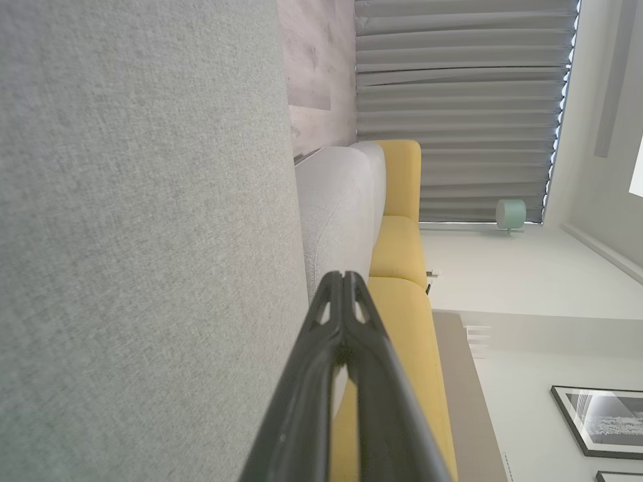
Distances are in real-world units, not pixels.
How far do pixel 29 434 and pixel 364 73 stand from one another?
376.5 centimetres

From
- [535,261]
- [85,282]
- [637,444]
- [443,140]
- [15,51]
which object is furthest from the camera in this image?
[443,140]

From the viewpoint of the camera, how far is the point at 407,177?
2.81 meters

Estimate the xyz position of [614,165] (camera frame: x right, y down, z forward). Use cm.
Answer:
(256.1, -66.7, 267.9)

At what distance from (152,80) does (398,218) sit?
2684mm

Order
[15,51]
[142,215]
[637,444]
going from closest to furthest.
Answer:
[15,51] → [142,215] → [637,444]

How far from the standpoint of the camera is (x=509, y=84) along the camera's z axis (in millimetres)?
3125

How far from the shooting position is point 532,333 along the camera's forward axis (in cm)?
190.1

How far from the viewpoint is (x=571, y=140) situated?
313.7cm

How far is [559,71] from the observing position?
2999 mm

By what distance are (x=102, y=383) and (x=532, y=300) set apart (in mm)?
2396

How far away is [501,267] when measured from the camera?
249.6cm

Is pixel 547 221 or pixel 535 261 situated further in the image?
pixel 547 221

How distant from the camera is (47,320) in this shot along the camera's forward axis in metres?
0.10

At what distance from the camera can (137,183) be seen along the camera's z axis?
0.459 feet

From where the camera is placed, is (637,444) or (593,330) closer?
(637,444)

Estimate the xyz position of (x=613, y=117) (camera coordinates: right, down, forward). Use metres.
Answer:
(2.593, -1.106, 2.722)

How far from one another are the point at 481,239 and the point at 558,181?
44.61 inches

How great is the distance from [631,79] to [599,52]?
1.709 feet

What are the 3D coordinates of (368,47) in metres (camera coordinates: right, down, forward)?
(0.464, -1.933, 3.287)

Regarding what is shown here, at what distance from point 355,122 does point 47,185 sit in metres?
3.50

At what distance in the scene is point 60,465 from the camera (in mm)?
107

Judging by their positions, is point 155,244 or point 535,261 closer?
point 155,244
